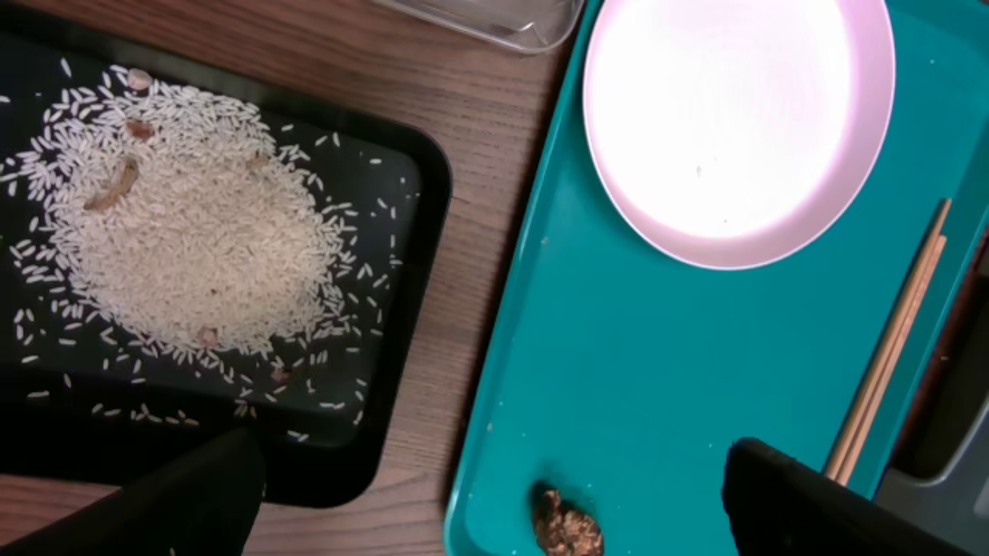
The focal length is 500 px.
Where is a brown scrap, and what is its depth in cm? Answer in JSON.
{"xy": [118, 190], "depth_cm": 22.7}
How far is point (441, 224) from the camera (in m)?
0.228
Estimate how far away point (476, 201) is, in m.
0.269
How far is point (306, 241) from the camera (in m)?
0.250
